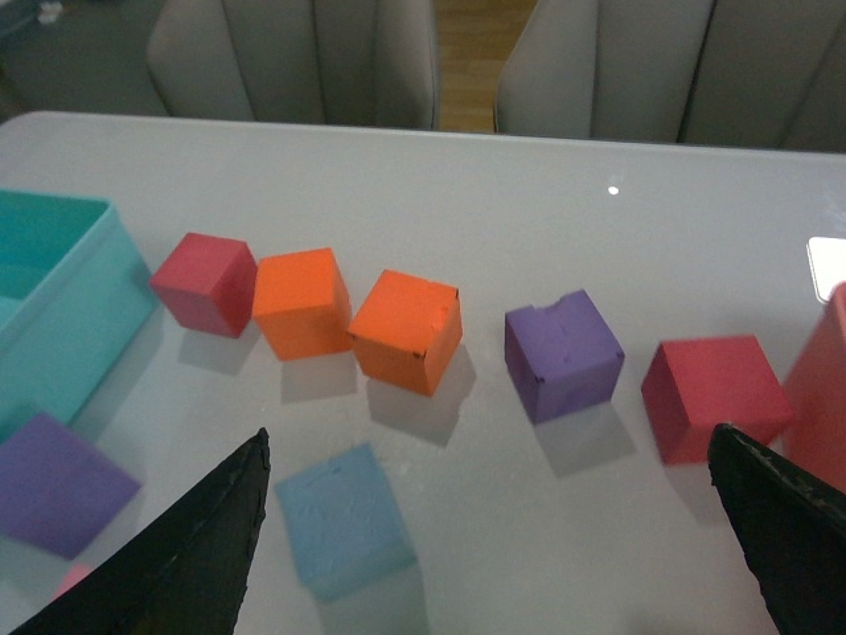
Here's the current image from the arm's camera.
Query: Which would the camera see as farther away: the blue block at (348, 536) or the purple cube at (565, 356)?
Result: The purple cube
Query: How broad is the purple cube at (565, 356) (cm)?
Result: ~7.9 cm
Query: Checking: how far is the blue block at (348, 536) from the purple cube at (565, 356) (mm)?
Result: ~170 mm
